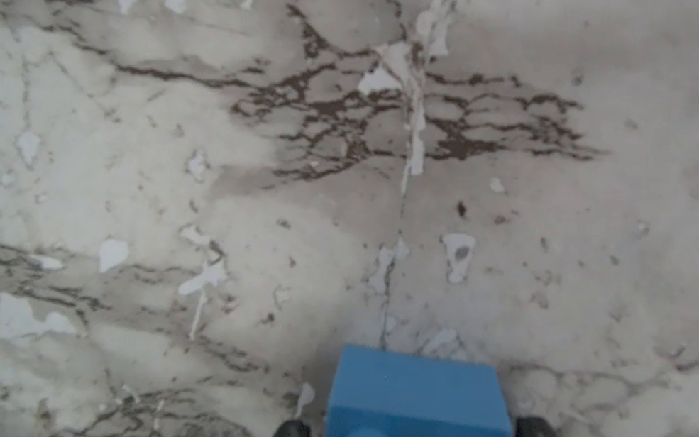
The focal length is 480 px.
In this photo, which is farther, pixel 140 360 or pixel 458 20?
pixel 140 360

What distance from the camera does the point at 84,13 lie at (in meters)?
0.094

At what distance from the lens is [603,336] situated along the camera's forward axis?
9.5cm

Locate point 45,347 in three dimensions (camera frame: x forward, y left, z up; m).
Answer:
(0.111, 0.063, -0.025)

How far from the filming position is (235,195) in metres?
0.098

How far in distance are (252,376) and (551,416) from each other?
0.064 m

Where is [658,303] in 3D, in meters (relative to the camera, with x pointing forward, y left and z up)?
(0.092, -0.063, -0.016)

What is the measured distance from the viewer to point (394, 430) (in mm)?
83

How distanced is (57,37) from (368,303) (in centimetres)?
7.7

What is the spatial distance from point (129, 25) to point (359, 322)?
0.230 feet

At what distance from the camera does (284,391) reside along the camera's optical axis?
10.7 cm

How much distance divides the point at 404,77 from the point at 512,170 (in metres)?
0.027

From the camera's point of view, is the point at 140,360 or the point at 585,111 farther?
the point at 140,360

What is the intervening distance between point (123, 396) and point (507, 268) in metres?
0.086

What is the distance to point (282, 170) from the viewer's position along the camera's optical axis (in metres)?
0.096

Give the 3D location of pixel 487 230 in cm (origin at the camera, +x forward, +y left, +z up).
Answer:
(9.3, -2.8, -0.2)

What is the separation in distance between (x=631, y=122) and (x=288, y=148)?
0.066m

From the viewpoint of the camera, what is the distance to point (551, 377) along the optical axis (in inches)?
3.88

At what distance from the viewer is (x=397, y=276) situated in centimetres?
9.8

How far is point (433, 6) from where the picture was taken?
0.085 m
